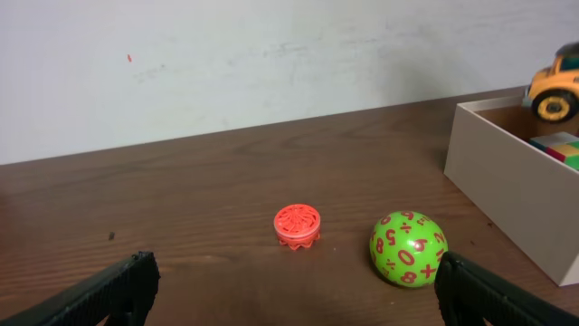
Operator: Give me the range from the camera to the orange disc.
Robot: It's about 12.6in away.
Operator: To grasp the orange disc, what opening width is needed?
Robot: Probably around 1.9in.
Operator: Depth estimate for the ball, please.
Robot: The ball sits about 9.2in away.
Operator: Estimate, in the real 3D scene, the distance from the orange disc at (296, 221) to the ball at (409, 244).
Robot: My estimate is 4.9in.
